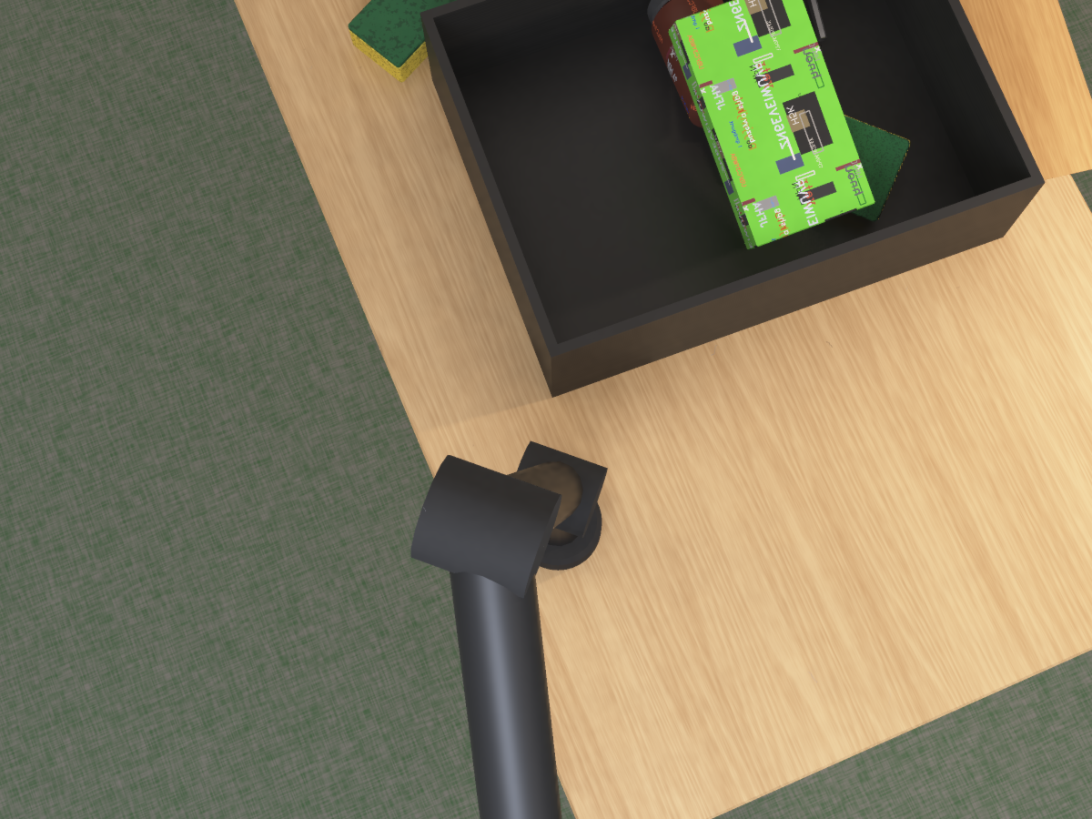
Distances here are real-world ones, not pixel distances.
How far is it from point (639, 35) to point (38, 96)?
1.006 metres

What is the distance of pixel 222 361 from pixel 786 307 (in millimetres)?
899

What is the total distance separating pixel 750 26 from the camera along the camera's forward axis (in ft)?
4.006

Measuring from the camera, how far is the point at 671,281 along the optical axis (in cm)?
131.7

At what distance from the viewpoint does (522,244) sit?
132.6 centimetres

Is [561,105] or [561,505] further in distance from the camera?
[561,105]

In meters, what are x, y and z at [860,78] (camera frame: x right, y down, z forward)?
(0.268, -0.282, 1.359)

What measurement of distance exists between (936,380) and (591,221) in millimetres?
312

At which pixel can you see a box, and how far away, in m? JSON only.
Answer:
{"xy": [770, 116], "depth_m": 1.224}

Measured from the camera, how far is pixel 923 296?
1.315 metres

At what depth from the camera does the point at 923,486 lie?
1277mm

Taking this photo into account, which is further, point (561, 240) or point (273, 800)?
point (273, 800)

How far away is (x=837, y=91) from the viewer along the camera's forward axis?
135.6 cm

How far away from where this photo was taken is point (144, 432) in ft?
6.375

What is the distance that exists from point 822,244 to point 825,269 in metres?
0.106

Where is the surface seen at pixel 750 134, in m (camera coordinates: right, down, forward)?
(0.157, -0.211, 1.223)

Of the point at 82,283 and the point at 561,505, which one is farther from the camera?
the point at 82,283

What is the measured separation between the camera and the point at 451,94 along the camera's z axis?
1233 millimetres
